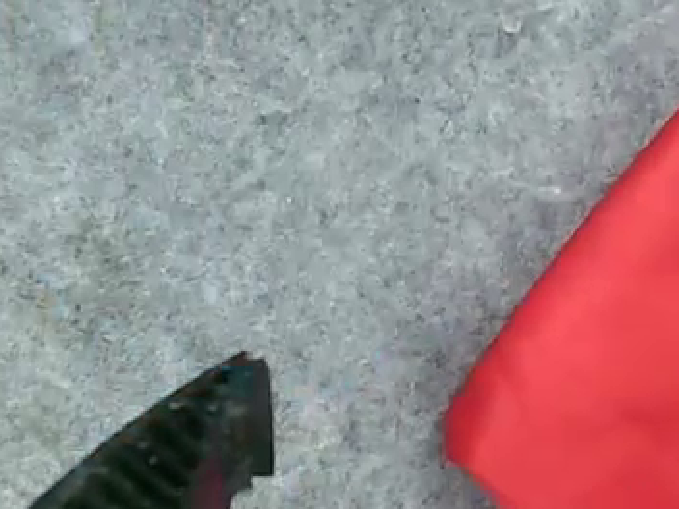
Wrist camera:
Input: Work out how far the spot at pixel (473, 191) is from the camera's viewpoint.
Output: About 8.3 in.
Input: I'd like the distance from the camera to the grey table at (112, 101).
Output: About 7.4 in from the camera.
Input: From this vantage point, how far off is the spot at pixel (286, 388)?
Output: About 8.3 in from the camera.
Input: the spot at pixel (245, 230) further than 4.2 in from cam
Output: yes
Input: Please determine how far apart the spot at pixel (498, 294) and the grey table at (112, 101) are.
Output: Estimated: 4.0 in.
Input: From where this photo was taken, how far away is the spot at pixel (498, 294)?
Output: About 8.6 in from the camera.
Input: Distance between the spot at pixel (473, 191) and the spot at pixel (245, 230) please
Output: Approximately 2.2 in.
